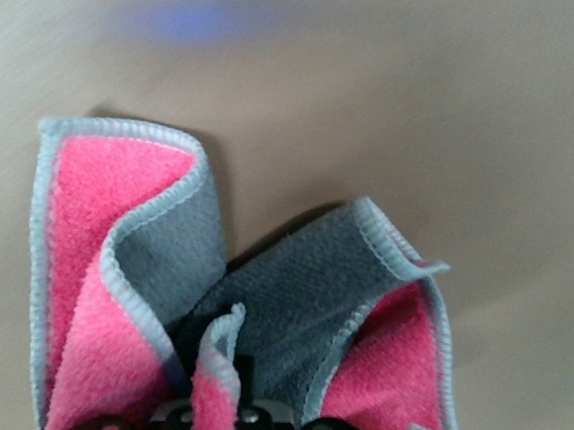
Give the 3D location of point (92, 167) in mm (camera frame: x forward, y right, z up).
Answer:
(130, -57, 14)

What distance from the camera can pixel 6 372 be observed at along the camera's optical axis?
0.156 metres

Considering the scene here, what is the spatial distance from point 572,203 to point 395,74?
3.44 inches

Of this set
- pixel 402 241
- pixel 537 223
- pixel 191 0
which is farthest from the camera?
pixel 537 223

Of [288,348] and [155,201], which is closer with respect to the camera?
[155,201]

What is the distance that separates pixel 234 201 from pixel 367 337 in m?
0.067

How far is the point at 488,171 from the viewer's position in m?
0.159

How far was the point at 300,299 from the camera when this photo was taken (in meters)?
0.150

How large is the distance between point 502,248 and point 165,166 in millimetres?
126

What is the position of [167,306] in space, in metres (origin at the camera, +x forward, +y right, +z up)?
(0.144, -0.039, -0.030)

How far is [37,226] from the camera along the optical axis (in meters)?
0.131

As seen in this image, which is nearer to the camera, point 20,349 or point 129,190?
point 129,190

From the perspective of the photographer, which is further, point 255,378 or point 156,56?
point 255,378

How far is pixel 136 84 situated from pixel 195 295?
0.069m

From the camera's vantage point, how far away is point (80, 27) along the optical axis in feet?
0.388

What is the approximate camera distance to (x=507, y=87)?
14.8 cm

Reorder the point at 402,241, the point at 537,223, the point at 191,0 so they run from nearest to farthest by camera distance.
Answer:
the point at 191,0 < the point at 402,241 < the point at 537,223

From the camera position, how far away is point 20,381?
15.8 cm

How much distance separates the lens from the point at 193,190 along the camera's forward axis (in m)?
0.134

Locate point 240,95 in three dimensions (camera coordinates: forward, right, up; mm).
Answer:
(133, -14, 35)

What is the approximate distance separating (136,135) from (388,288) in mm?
92

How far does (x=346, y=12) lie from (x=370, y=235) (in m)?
0.067

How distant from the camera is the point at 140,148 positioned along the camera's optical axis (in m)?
0.131
